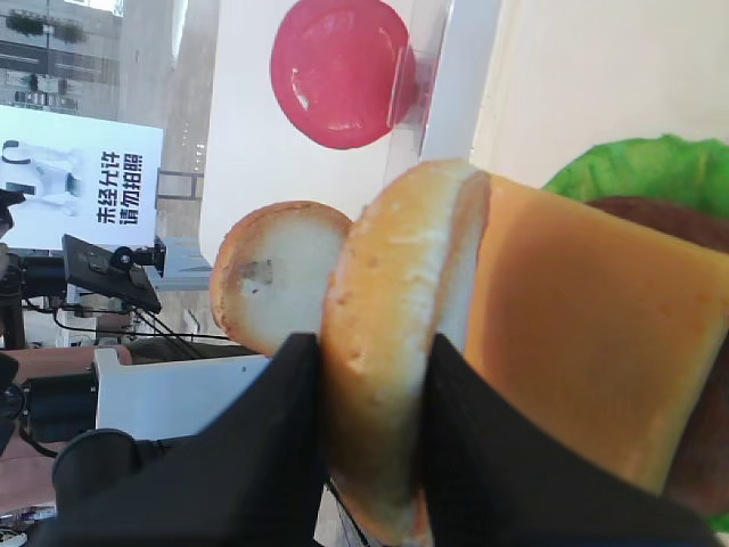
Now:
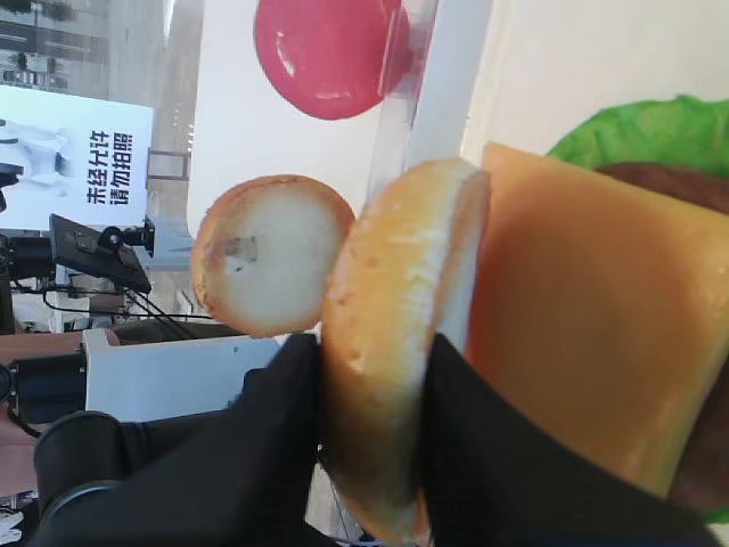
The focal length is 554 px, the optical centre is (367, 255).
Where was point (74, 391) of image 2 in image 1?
[85, 410]
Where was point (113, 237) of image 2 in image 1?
[124, 257]
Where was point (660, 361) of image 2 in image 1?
[648, 380]
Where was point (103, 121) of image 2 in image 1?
[112, 141]
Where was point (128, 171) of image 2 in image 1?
[137, 191]
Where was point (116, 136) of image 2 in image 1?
[126, 156]
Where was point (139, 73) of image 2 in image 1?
[148, 94]
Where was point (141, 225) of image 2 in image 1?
[152, 245]
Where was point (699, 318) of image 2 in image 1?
[683, 340]
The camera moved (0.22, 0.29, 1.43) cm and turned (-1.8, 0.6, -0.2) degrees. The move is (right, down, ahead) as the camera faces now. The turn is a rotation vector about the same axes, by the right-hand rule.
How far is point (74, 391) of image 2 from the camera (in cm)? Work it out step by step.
Same point in image 1: (85, 410)
Lens distortion: small
With the camera's turn undone = (85, 410) rotated by (1.8, -0.6, 0.2) degrees = (80, 391)
Parallax in x = 80 - 74 = 6 px, too small to triangulate
Depth: about 85.3 cm
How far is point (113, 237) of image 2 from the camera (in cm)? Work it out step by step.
Same point in image 1: (124, 257)
Lens distortion: small
With the camera's turn undone = (124, 257) rotated by (1.8, -0.6, 0.2) degrees = (117, 239)
Parallax in x = 117 - 113 = 4 px, too small to triangulate
Depth: about 114.5 cm
